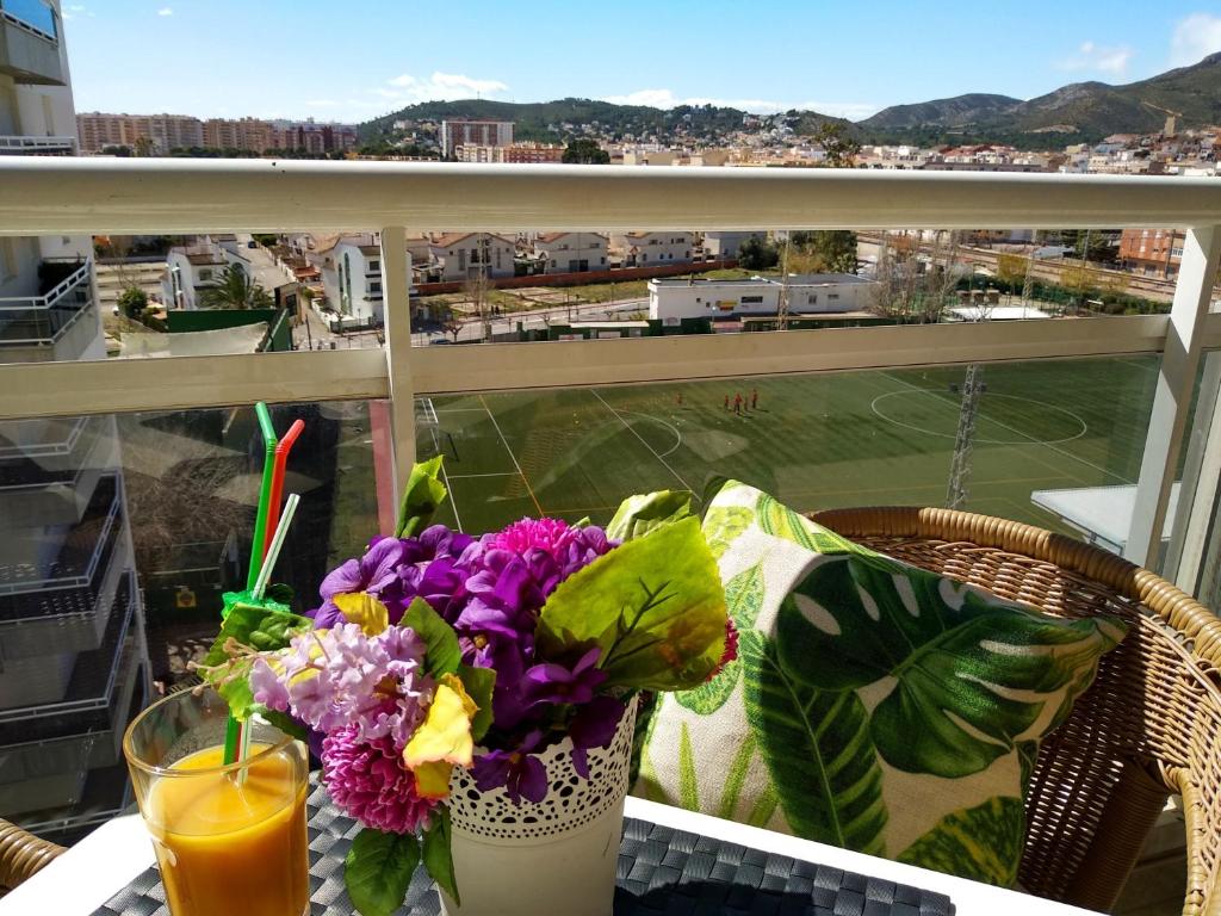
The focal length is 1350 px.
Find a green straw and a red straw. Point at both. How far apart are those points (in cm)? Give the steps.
Green straw: pixel (254, 550), depth ≈ 83.3 cm
Red straw: pixel (278, 481), depth ≈ 82.0 cm
Difference in the image plane ≈ 4.6 cm
Depth difference = 83.3 - 82.0 = 1.3 cm
Straight-line distance = √(difference in the image plane² + depth difference²) = √(4.6² + 1.3²) = 4.8 cm
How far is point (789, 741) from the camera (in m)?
1.176
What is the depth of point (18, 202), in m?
1.213
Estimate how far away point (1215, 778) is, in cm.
111.3
